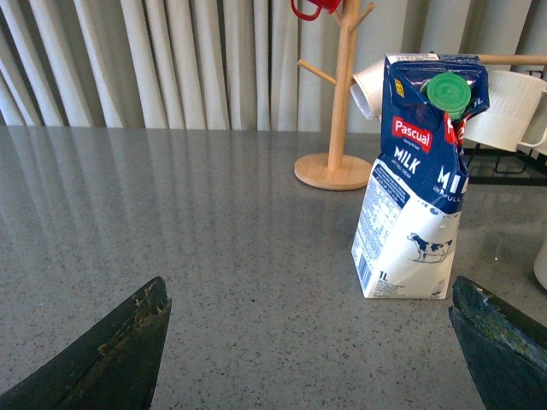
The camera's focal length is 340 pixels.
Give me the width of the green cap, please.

Close to 1.2 inches.

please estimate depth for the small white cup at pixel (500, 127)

Roughly 18.5 inches.

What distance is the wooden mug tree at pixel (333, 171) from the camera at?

That's 21.2 inches.

